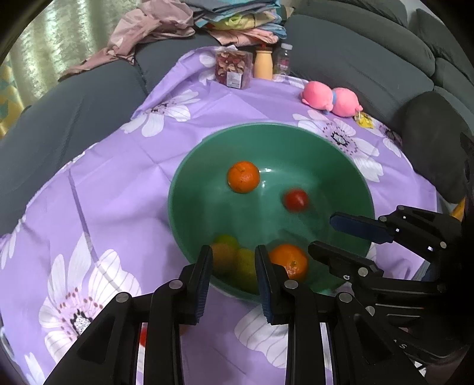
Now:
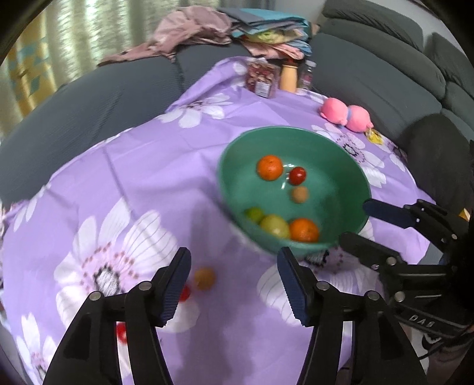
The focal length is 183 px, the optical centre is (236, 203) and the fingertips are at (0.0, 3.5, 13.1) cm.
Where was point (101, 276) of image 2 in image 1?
[77, 322]
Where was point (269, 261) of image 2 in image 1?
[244, 306]
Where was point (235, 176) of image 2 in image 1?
[201, 192]
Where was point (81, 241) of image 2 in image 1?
[54, 284]
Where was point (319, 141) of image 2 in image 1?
[301, 136]
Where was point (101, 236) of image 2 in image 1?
[69, 279]
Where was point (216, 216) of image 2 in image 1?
[177, 250]
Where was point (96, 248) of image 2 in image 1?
[66, 293]
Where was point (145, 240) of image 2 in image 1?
[108, 284]
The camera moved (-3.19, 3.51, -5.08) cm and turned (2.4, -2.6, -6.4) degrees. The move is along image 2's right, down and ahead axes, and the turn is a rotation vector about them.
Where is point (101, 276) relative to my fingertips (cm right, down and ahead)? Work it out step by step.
Same point in image 1: (77, 322)
Lens distortion: too large to triangulate
Depth ≈ 17.9 cm
Right of the camera ≈ -17.8 cm
Down from the camera ≈ 9.7 cm
Offset = (right, down, depth) - fingertips = (-17.8, 9.7, 17.9) - (0.0, 3.5, 13.1) = (-17.8, 6.2, 4.8) cm
Between the fingers? no
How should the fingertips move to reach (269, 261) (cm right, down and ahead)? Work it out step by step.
Same point in image 1: (244, 306)
Lens distortion: too large to triangulate
Depth ≈ 19.1 cm
Right of the camera ≈ 3.7 cm
Down from the camera ≈ 6.3 cm
Offset = (right, down, depth) - fingertips = (3.7, 6.3, 19.1) - (0.0, 3.5, 13.1) = (3.7, 2.8, 6.0) cm
Between the fingers? no
